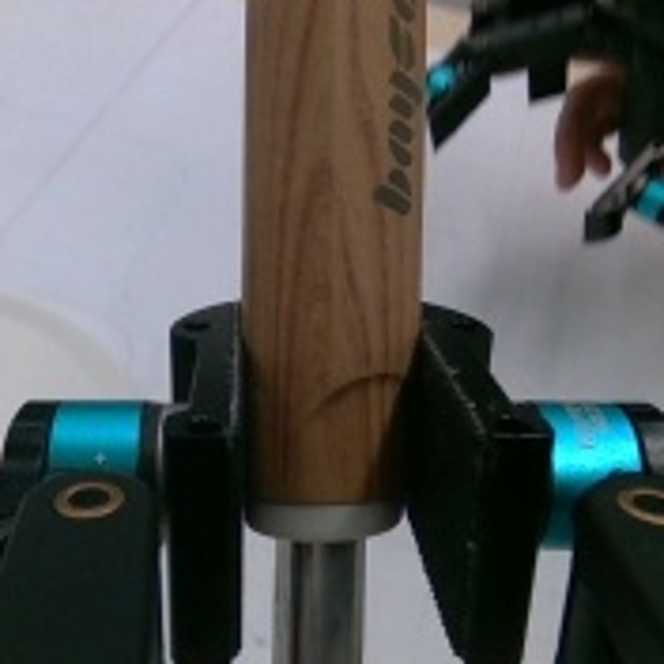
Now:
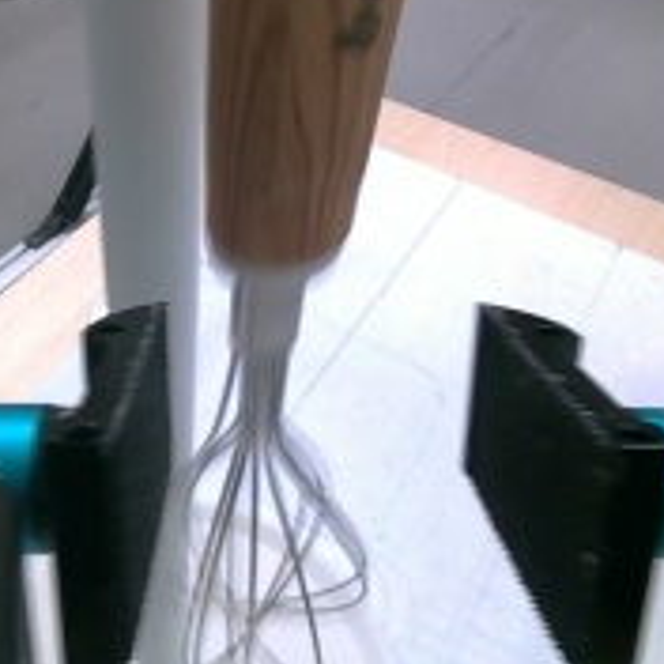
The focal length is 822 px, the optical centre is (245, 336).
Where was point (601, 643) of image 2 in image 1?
on the gripper
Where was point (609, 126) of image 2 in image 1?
hidden
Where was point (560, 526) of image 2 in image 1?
on the gripper
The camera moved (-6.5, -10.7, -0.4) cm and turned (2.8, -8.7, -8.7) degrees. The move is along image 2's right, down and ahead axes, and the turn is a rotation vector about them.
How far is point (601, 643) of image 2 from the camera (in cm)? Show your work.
Match in image 1: it moves with the camera, so can't triangulate
Depth ~ 8.2 cm
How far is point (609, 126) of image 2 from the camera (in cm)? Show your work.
Match in image 1: hidden, so can't triangulate
Depth ~ 188.9 cm
